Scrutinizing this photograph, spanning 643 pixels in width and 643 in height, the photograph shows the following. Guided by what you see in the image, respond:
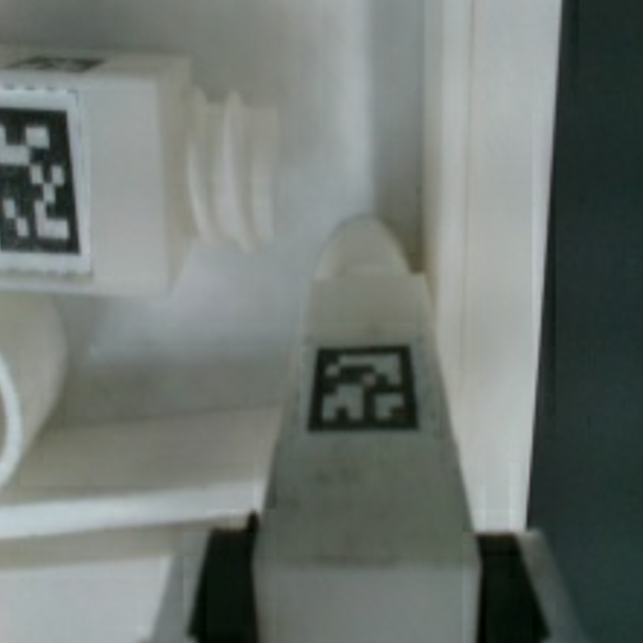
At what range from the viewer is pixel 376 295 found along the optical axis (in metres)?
0.10

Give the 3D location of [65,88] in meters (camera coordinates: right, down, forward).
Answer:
(-0.063, -0.032, 0.113)

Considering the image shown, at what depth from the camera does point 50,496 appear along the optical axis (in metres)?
0.15

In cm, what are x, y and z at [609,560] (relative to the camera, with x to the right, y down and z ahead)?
(11.3, 5.3, 18.0)

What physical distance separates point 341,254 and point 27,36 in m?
0.10

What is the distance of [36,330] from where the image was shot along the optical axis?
0.484 feet

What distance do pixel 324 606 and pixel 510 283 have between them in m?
0.08

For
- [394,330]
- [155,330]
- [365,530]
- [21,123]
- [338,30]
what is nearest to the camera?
[365,530]

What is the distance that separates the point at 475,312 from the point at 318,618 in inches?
3.15

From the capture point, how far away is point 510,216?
12.1cm

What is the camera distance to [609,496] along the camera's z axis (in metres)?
0.17

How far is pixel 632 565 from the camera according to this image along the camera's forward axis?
18.0 cm

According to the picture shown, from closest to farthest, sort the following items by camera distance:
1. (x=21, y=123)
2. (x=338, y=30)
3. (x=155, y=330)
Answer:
(x=21, y=123) < (x=338, y=30) < (x=155, y=330)

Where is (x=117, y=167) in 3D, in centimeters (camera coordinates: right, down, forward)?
(-5.2, -2.2, 11.7)

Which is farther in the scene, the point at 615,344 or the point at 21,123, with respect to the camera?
the point at 615,344

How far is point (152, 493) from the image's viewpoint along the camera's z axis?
0.14m

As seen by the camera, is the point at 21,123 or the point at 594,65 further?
the point at 594,65

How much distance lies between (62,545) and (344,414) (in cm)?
11.7

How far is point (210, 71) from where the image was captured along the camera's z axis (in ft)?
0.46

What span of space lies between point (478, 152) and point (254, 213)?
60mm

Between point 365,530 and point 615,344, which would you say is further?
point 615,344

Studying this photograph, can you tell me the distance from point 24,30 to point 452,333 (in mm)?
136

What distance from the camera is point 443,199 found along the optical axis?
0.12 meters
